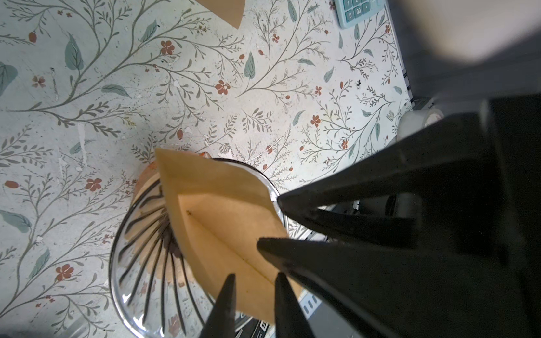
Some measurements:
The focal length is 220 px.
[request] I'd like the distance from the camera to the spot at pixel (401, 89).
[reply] 47.6cm
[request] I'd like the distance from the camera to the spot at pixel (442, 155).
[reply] 6.9cm
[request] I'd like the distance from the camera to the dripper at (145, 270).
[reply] 13.1cm
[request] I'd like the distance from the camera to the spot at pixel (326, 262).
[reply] 7.0cm
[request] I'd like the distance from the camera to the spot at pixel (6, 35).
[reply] 17.5cm
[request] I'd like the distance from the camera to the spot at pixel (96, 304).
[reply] 23.2cm
